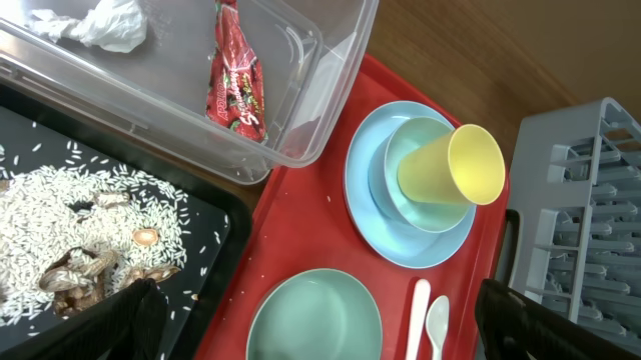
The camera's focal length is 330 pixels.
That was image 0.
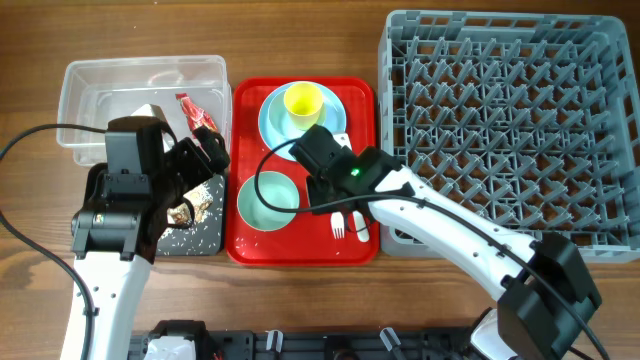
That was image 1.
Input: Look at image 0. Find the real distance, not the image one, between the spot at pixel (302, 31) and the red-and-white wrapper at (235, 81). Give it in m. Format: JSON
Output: {"result_m": 0.101}
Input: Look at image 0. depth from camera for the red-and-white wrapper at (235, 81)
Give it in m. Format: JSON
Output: {"result_m": 0.296}
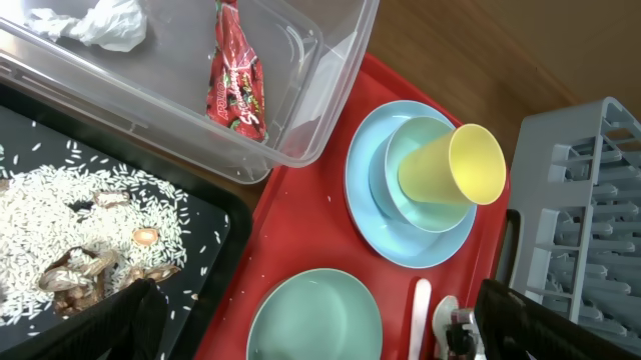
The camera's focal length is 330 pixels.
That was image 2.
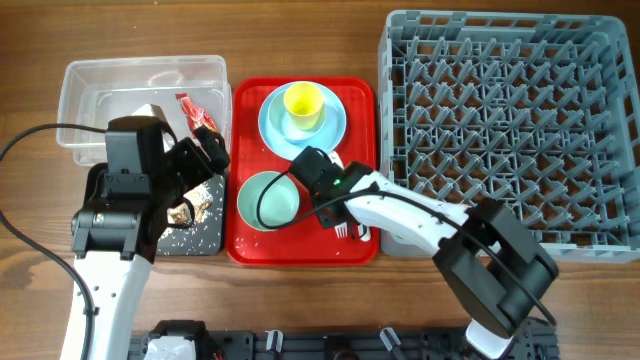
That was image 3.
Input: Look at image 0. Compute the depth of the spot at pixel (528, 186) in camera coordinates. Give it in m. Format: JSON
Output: {"result_m": 0.430}
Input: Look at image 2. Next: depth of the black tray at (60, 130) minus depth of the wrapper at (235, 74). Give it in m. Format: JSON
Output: {"result_m": -0.054}
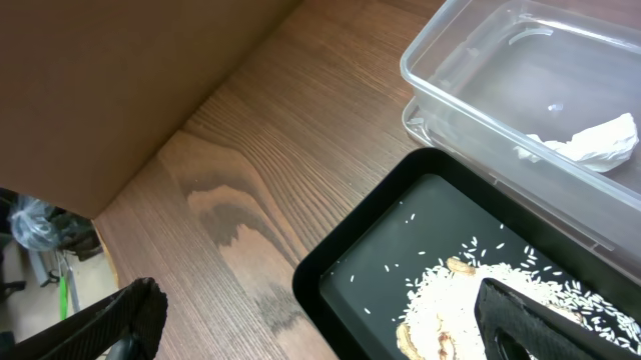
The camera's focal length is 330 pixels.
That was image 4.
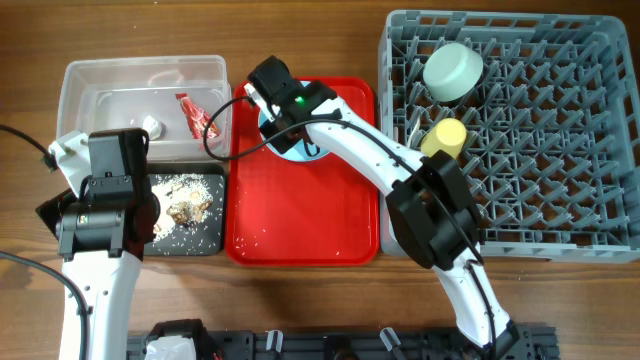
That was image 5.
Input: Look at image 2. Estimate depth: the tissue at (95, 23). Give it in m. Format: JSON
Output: {"result_m": 0.238}
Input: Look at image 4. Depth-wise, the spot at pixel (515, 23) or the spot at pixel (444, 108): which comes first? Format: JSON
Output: {"result": "spot at pixel (444, 108)"}
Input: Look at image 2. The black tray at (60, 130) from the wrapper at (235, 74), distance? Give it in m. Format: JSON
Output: {"result_m": 0.143}
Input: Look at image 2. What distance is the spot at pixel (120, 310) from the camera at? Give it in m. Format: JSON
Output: {"result_m": 0.075}
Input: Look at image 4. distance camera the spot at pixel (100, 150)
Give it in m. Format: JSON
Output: {"result_m": 0.452}
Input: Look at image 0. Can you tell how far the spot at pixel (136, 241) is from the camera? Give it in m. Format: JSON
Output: {"result_m": 0.256}
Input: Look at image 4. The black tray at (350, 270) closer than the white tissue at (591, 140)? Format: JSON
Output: {"result": false}
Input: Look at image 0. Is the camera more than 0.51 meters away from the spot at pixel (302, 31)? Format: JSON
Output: {"result": false}
